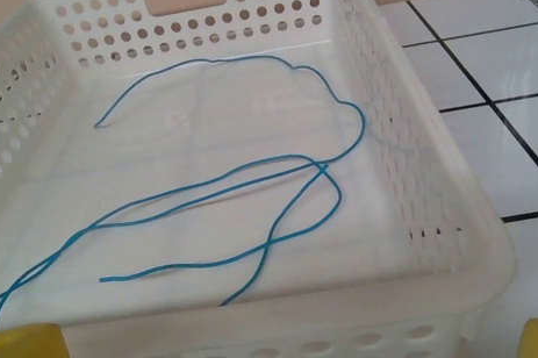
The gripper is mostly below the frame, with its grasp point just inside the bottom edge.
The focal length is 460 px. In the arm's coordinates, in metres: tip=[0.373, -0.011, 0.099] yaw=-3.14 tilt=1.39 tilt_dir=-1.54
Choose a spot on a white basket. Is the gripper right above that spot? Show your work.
White basket: pixel (360, 308)
Going straight down, the gripper lands: below the picture
Gap right in the picture ≈ 0.015 m
Gap up in the picture ≈ 0.015 m
Picture right, in the arm's axes = (cos(yaw), sin(yaw)) = (cos(-3.14), sin(-3.14)) = (-1.000, -0.002)
Picture up, in the arm's axes = (-sin(yaw), cos(yaw)) = (0.002, -1.000)
Move = gap right × picture right + gap up × picture up = 0.015 × (-1.000, -0.002) + 0.015 × (0.002, -1.000) = (-0.015, -0.015) m
Target = tip + move = (0.373, -0.011) + (-0.015, -0.015) = (0.358, -0.026) m
Length of the move = √((-0.015)² + (-0.015)²) = 0.021 m
Lined up (within 0.02 m)? 0.021 ≥ 0.02, so no
